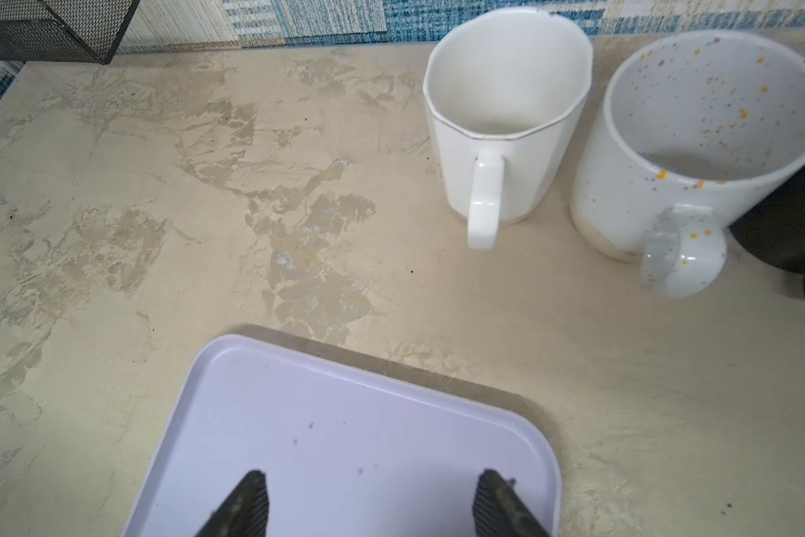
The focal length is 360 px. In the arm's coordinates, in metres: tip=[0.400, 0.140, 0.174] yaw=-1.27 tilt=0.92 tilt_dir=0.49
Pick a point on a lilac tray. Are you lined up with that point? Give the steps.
Lilac tray: pixel (371, 451)
Where the gripper would land if it went straight down: (426, 478)
Error right in the picture ≈ -0.036 m
Error up in the picture ≈ 0.015 m
Picture right, in the arm's axes = (cos(yaw), sin(yaw)) = (cos(-1.27), sin(-1.27)) = (0.296, -0.955)
Picture up, in the arm's axes = (-sin(yaw), cos(yaw)) = (0.955, 0.296)
Move = error right × picture right + error up × picture up = -0.036 × (0.296, -0.955) + 0.015 × (0.955, 0.296) = (0.004, 0.039) m
Goal = tip + move = (0.400, 0.140) + (0.004, 0.039) = (0.404, 0.179) m
Distance to move = √(0.004² + 0.039²) = 0.039 m
Lined up (within 0.02 m)? 0.039 ≥ 0.02, so no
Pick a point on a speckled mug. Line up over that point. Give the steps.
Speckled mug: pixel (714, 118)
Where the gripper would land if it went straight down: (426, 478)
Error right in the picture ≈ 0.188 m
Error up in the picture ≈ 0.179 m
Picture right, in the arm's axes = (cos(yaw), sin(yaw)) = (cos(-1.27), sin(-1.27)) = (0.296, -0.955)
Picture up, in the arm's axes = (-sin(yaw), cos(yaw)) = (0.955, 0.296)
Move = error right × picture right + error up × picture up = 0.188 × (0.296, -0.955) + 0.179 × (0.955, 0.296) = (0.227, -0.127) m
Goal = tip + move = (0.400, 0.140) + (0.227, -0.127) = (0.627, 0.013) m
Distance to move = √(0.227² + (-0.127)²) = 0.260 m
Lined up before the move (within 0.02 m)? 0.260 ≥ 0.02, so no
